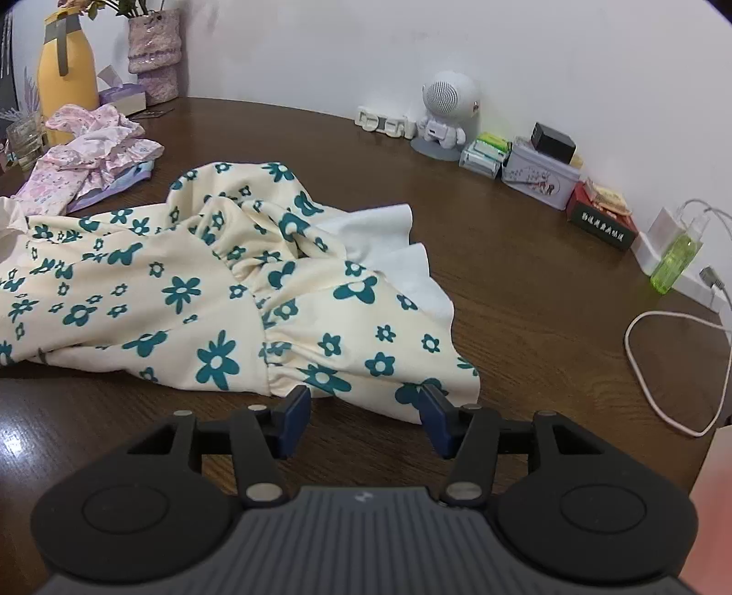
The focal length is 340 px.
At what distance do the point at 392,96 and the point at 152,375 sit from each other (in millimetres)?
536

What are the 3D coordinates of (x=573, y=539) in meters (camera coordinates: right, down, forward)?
(0.034, 0.037, 0.039)

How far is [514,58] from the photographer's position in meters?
0.365

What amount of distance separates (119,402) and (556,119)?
605 millimetres

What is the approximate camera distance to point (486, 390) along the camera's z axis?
0.705 feet

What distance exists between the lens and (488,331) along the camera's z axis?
0.250 meters

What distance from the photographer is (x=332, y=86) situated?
1.702 ft

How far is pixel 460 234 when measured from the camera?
331mm

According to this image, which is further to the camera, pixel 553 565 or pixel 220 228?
pixel 220 228

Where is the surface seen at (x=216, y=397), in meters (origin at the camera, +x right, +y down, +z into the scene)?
(-0.089, 0.051, 0.187)

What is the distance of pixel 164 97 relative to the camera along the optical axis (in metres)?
0.590

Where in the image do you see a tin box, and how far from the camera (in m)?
(535,174), 0.405 m

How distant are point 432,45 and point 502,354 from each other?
473 millimetres

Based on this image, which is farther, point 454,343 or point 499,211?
point 499,211

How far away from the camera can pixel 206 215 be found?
24.7 centimetres

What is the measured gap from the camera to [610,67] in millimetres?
295

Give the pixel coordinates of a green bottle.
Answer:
[677,256]

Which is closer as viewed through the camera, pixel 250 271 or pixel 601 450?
pixel 601 450

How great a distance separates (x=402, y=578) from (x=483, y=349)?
216 mm

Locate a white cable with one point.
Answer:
(647, 392)
